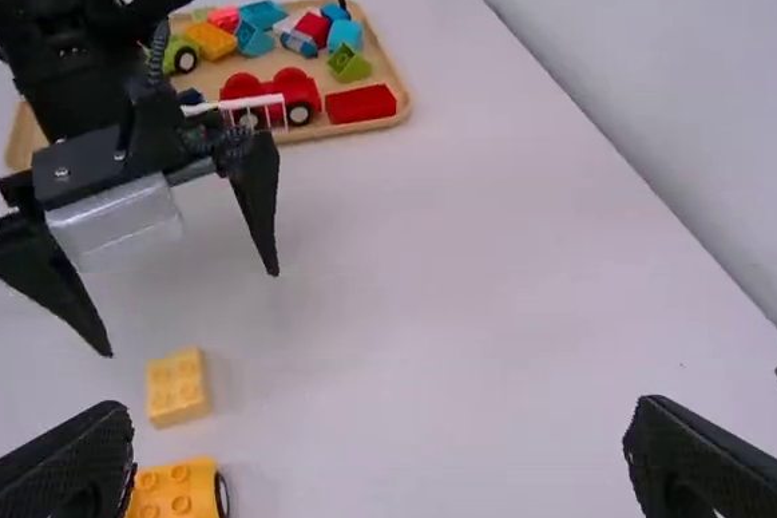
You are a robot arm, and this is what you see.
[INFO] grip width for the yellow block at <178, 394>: 3.5 centimeters
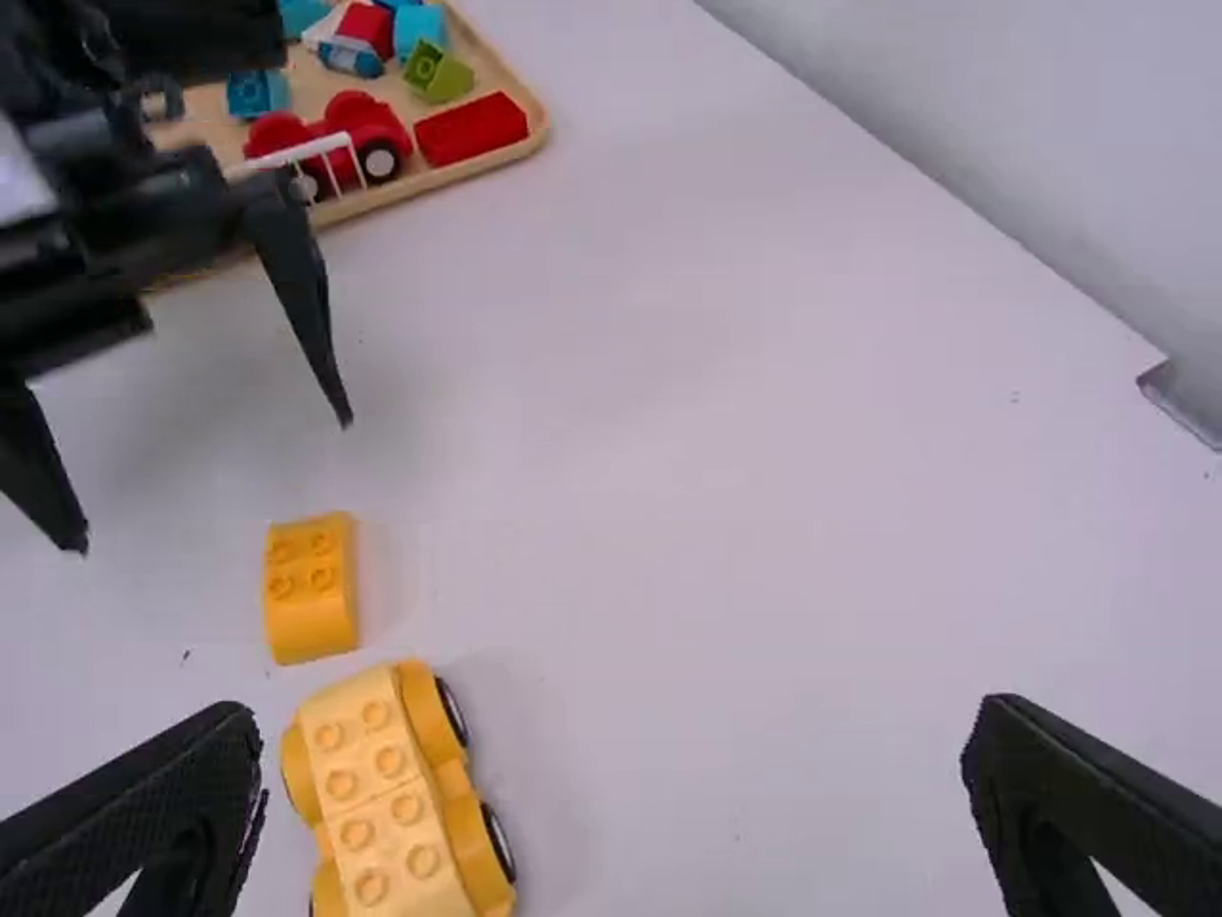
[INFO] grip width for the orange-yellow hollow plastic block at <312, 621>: 3.5 centimeters
